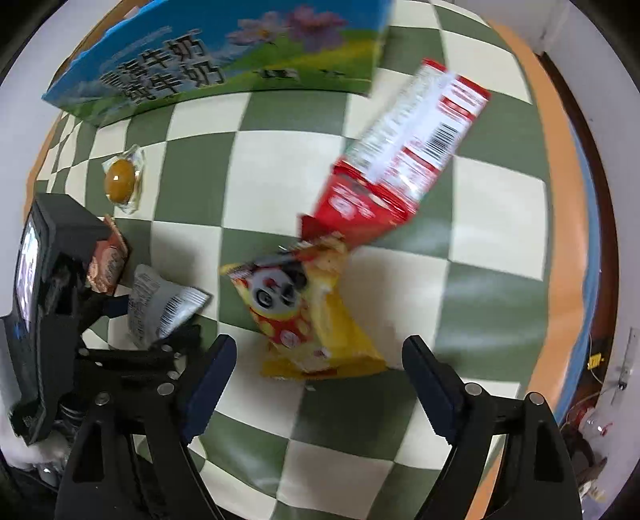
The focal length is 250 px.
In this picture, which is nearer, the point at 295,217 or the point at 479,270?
the point at 479,270

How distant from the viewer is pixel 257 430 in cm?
17.5

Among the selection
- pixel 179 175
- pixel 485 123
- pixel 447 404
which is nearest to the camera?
pixel 447 404

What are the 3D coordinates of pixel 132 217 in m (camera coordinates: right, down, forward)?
(-0.211, -0.061, 0.217)

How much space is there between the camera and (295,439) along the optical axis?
0.17 meters

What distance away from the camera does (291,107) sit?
17.5cm

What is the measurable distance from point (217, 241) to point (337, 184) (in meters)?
0.11

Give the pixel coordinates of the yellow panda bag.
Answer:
(308, 316)

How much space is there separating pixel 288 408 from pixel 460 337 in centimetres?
13.8

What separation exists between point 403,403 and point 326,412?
5.8 cm

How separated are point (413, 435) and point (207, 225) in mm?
242

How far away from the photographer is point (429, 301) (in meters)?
0.15

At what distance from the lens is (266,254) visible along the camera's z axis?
0.19 metres

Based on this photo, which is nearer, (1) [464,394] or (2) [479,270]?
(1) [464,394]

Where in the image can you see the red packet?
(352,208)

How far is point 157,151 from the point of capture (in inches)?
7.96

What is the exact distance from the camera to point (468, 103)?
0.464 ft

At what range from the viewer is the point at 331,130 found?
0.17 metres

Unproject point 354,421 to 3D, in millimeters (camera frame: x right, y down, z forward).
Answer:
(27, 114, 161)
